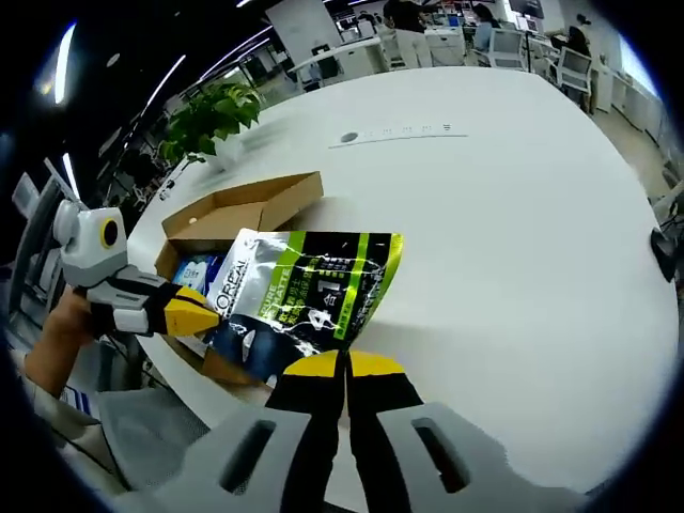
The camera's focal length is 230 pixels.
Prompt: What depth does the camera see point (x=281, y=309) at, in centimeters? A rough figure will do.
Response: Close to 15cm.

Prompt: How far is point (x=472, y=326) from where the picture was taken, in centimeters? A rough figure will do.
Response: Its depth is about 19cm.

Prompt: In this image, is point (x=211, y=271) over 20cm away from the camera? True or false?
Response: true

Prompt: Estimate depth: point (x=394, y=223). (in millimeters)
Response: I'd estimate 286mm.

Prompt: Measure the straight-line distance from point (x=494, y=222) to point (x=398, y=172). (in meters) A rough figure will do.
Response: Approximately 0.17m.

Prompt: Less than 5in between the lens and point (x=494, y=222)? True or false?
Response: false

